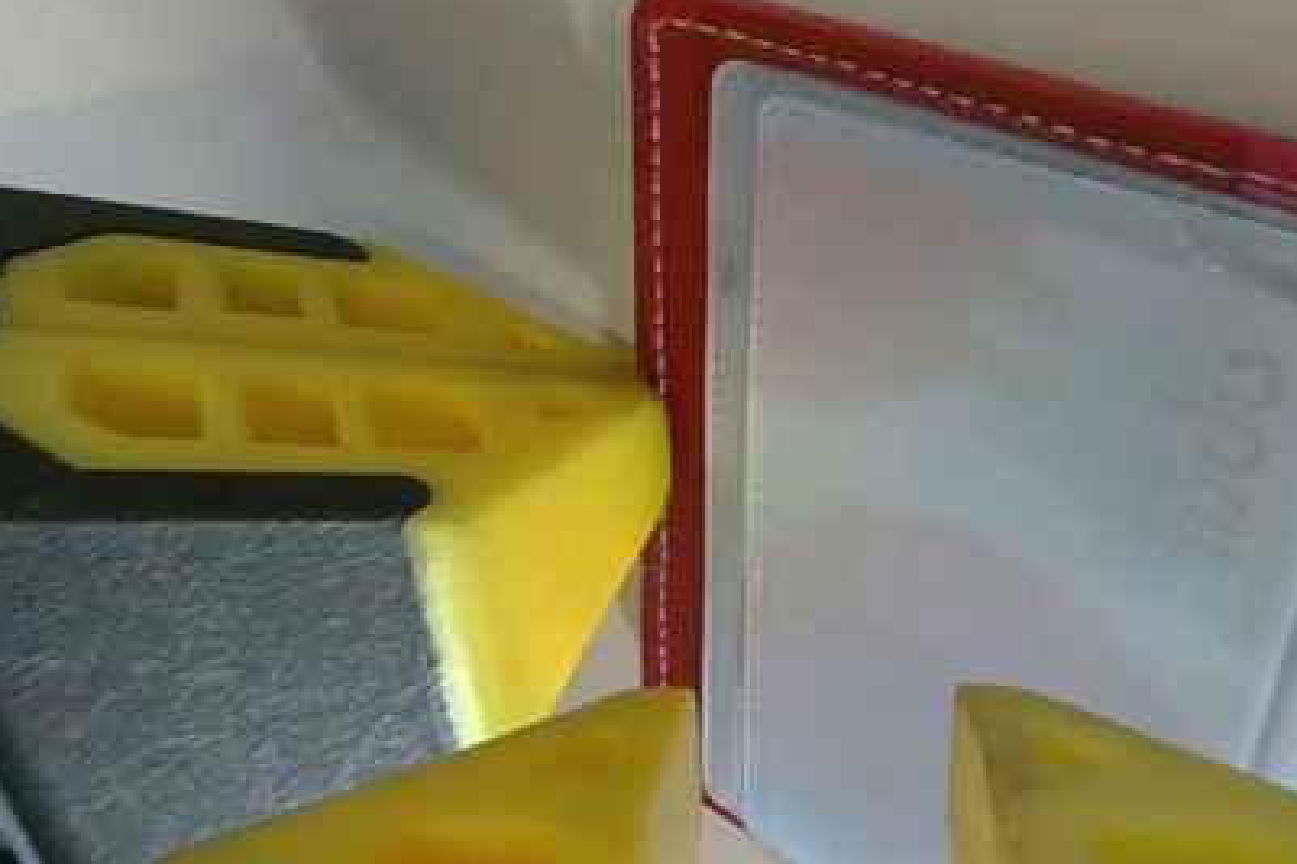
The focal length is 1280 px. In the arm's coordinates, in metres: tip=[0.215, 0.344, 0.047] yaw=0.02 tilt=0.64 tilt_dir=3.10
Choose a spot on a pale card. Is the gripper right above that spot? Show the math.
Pale card: pixel (1107, 396)
Where the gripper would land: (1003, 577)
Gap right in the image: about 0.008 m
Gap up in the image: about 0.021 m
Image right, in the arm's axes = (cos(yaw), sin(yaw)) = (cos(0.02), sin(0.02)) = (1.000, 0.020)
Image up, in the arm's axes = (-sin(yaw), cos(yaw)) = (-0.020, 1.000)
Move = gap right * image right + gap up * image up = 0.008 * (1.000, 0.020) + 0.021 * (-0.020, 1.000) = (0.008, 0.021) m
Goal = tip + move = (0.215, 0.344) + (0.008, 0.021) = (0.223, 0.365) m
Length of the move = sqrt(0.008^2 + 0.021^2) = 0.022 m
Lined up (within 0.02 m)? 0.022 >= 0.02, so no
